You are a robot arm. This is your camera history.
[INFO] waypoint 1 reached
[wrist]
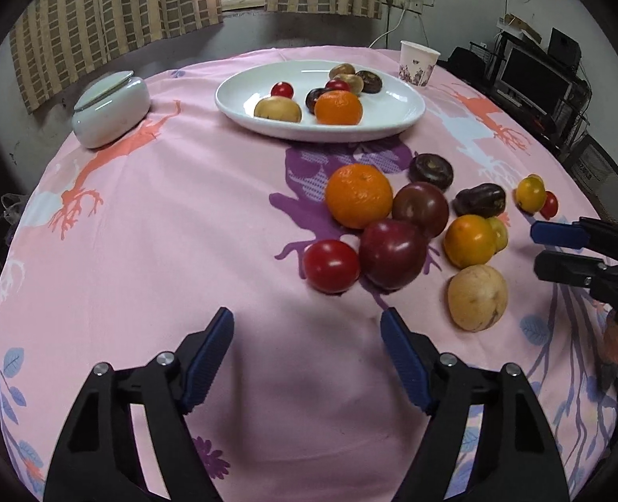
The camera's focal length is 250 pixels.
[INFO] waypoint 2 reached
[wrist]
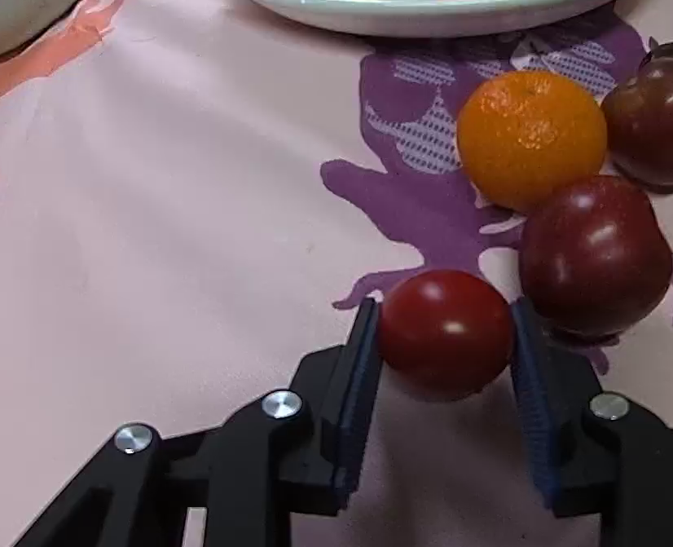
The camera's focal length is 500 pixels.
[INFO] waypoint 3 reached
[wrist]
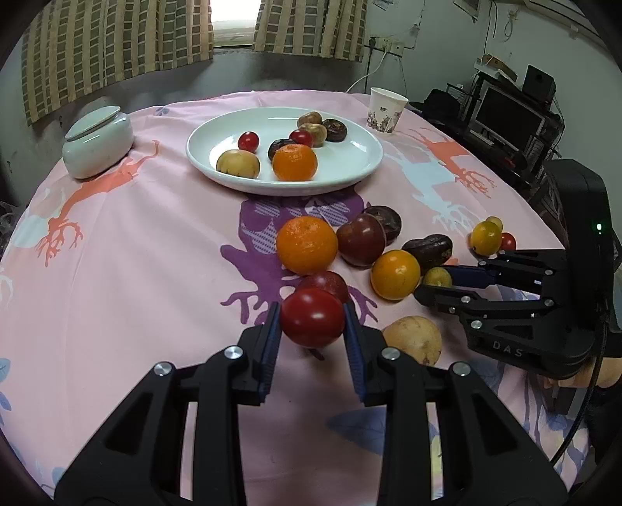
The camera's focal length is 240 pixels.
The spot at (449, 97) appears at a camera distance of 90.5 cm.
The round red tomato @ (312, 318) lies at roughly 10.2 cm from the camera.
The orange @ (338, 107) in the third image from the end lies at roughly 19.5 cm from the camera.
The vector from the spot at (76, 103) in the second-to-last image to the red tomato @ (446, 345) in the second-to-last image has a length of 21.8 cm.
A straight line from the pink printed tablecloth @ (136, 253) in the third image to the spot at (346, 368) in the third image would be 19.3 cm long.
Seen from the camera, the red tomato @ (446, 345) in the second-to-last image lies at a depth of 10.5 cm.
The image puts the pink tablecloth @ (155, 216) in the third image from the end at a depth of 16.5 cm.
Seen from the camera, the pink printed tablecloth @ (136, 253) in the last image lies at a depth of 17.0 cm.
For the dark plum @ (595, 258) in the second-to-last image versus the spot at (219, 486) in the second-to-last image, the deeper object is the dark plum @ (595, 258) in the second-to-last image.
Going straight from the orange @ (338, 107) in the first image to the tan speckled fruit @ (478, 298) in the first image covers 19.0 cm.
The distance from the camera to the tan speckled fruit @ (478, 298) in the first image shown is 11.0 cm.
